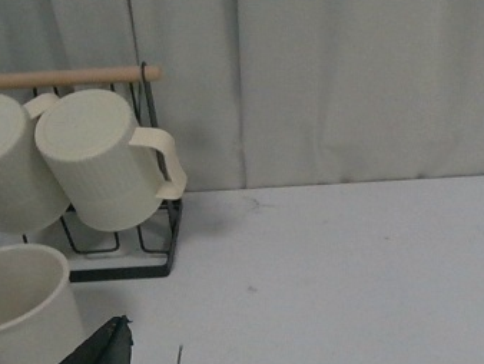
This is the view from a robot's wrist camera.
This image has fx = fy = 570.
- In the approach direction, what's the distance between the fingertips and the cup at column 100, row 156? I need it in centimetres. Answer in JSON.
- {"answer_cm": 29.6}
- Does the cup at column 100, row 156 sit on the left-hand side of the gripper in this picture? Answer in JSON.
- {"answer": true}
